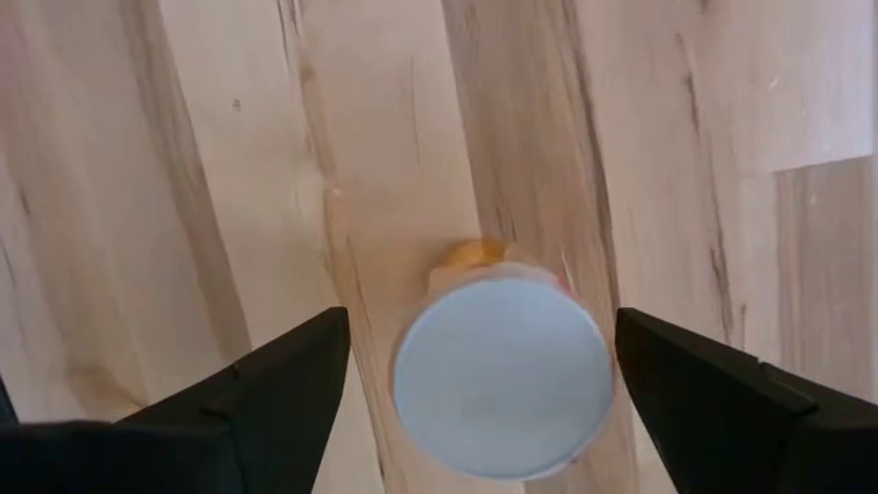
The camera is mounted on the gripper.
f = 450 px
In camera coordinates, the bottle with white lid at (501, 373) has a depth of 9.2 centimetres.
